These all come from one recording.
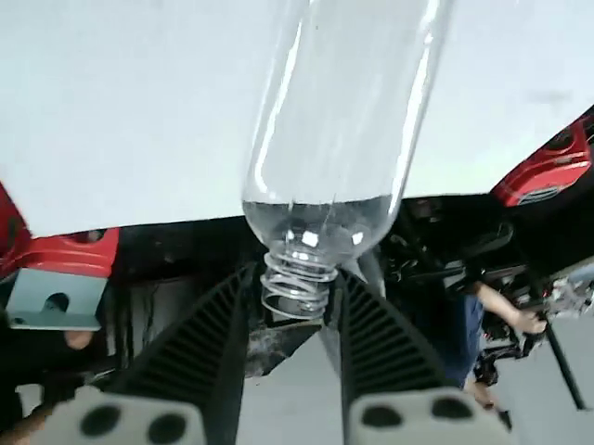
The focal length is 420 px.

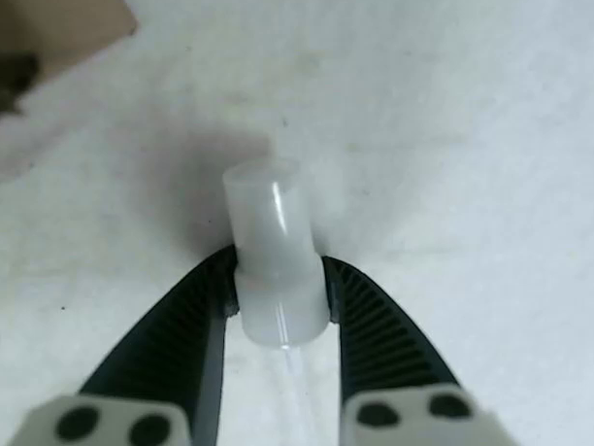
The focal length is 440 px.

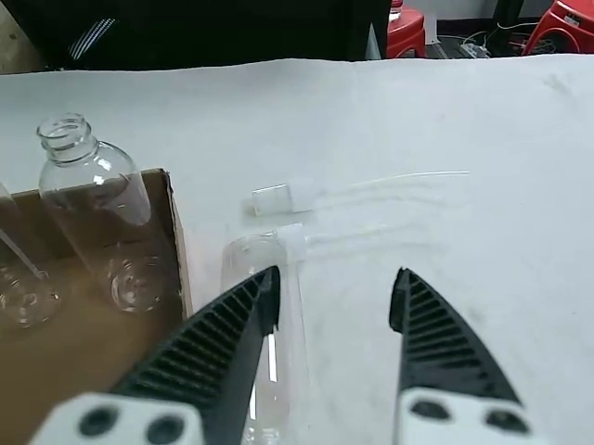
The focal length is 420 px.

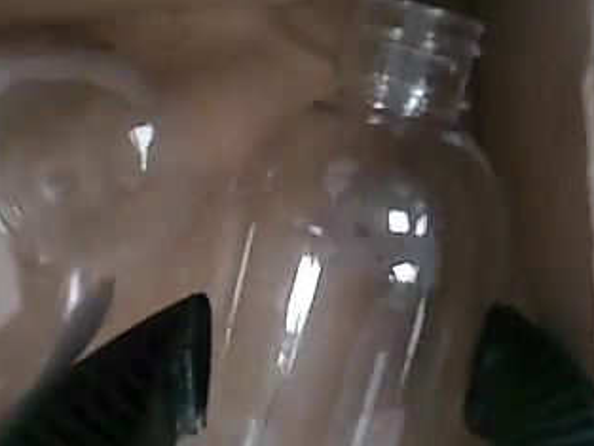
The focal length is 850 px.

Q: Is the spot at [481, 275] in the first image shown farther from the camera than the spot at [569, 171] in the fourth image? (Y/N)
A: Y
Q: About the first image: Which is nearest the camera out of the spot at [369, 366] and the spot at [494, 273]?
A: spot at [369, 366]
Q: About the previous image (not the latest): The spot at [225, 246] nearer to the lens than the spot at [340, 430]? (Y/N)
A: N
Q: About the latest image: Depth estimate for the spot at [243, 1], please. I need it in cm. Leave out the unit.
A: 13.1
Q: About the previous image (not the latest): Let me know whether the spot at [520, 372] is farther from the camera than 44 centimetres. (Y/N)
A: N
